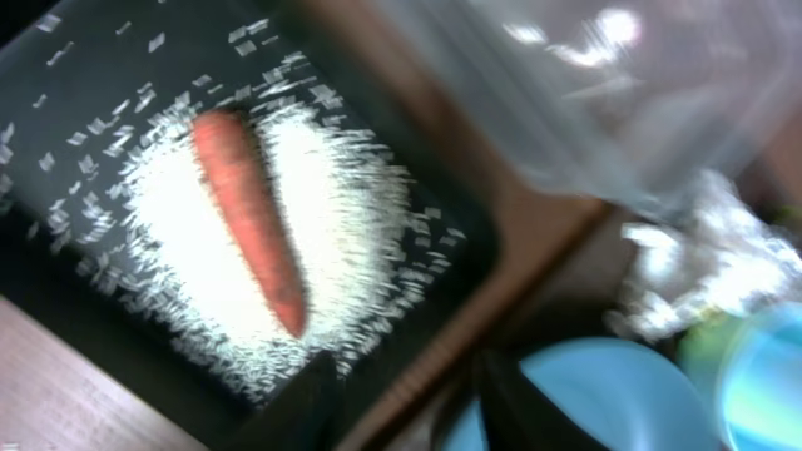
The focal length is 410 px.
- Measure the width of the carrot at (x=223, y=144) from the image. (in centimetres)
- around 2.6 cm
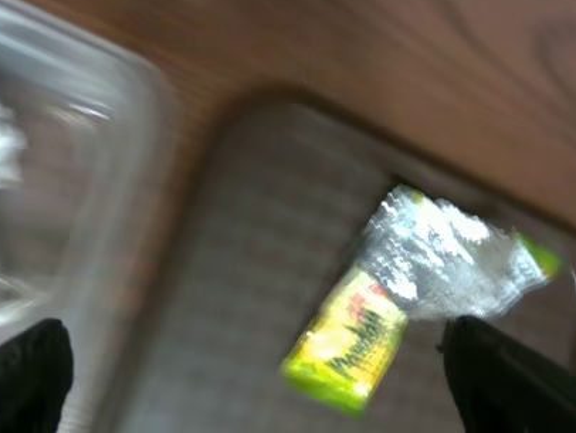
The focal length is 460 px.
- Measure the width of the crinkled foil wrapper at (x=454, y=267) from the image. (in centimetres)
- around 7.0 cm
